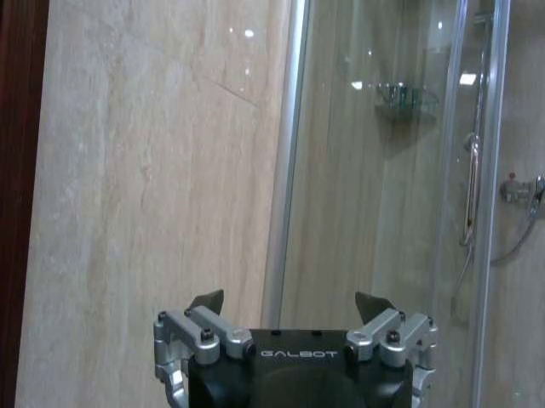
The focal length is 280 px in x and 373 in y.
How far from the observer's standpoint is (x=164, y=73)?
501mm

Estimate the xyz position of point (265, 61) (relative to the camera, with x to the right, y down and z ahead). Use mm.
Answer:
(-25, -277, 696)

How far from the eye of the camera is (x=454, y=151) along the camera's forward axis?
53.1cm

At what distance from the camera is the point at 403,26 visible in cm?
64.1

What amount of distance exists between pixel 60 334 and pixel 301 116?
62.3 centimetres

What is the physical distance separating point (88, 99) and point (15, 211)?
0.149 m

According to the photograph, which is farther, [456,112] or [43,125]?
[456,112]

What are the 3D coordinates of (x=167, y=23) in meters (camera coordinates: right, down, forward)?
(-0.195, -0.251, 0.499)

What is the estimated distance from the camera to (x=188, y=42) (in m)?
0.534

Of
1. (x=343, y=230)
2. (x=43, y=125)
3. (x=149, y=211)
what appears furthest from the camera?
(x=343, y=230)

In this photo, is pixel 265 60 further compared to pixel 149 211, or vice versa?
pixel 265 60

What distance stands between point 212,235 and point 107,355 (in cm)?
24.8

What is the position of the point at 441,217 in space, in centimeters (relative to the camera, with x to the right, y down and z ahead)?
(32.3, 1.3, 53.5)

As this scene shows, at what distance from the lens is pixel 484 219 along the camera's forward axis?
519mm

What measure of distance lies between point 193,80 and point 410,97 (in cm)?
46.3

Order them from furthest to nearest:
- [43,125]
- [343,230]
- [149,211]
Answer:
[343,230] > [149,211] > [43,125]

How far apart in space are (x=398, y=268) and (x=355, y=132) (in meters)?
0.256

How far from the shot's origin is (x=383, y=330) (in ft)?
0.480

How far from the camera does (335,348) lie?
14.1cm

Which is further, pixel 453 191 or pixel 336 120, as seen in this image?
pixel 336 120

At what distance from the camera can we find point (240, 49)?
0.632 meters

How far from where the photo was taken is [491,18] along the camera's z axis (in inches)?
20.79

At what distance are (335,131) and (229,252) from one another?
35.2 cm
